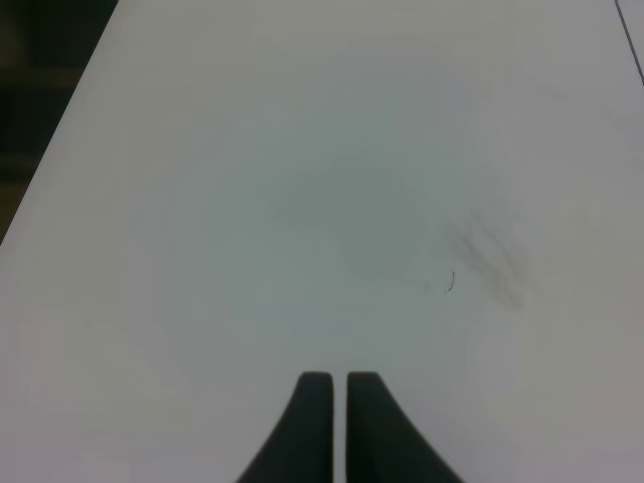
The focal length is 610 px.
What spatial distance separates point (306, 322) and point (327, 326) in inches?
0.51

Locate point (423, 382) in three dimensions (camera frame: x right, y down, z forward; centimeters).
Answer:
(5.3, 7.6, 33.8)

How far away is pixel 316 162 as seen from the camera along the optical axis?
1.379 feet

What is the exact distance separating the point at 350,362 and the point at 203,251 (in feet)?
0.396

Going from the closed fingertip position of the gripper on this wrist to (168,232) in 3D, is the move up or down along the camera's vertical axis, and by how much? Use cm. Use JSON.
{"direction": "up", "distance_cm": 3.8}

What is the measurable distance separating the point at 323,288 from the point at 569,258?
0.489 ft

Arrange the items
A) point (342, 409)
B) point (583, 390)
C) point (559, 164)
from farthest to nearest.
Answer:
point (559, 164) > point (583, 390) > point (342, 409)

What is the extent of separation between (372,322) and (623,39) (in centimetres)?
29.7

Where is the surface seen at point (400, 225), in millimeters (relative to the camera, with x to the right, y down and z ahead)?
(47, -12, 389)

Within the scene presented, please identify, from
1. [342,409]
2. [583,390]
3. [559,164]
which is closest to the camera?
[342,409]

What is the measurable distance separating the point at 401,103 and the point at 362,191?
0.270ft

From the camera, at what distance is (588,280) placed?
36.3cm

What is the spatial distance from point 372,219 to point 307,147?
0.076m

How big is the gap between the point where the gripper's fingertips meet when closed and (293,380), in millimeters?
225

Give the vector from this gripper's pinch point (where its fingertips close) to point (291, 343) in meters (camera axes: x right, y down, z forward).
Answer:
(-0.025, 0.027, 0.231)

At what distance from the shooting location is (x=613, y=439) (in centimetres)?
31.8

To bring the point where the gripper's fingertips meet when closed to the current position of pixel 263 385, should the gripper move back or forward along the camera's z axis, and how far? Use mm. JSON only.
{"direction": "forward", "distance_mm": 220}

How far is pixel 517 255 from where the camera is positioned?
37.3 cm

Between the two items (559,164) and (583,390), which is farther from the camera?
(559,164)

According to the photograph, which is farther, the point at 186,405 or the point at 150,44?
the point at 150,44

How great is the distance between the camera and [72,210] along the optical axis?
417 mm

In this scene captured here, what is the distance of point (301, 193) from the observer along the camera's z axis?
40.8 centimetres

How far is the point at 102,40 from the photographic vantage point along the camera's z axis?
1.642 ft

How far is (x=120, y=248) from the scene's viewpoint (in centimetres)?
39.8

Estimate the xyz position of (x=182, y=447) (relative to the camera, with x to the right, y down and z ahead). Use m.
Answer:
(-0.078, 0.109, 0.331)

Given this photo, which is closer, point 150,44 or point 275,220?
point 275,220

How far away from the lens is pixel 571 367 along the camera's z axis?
1.107 ft
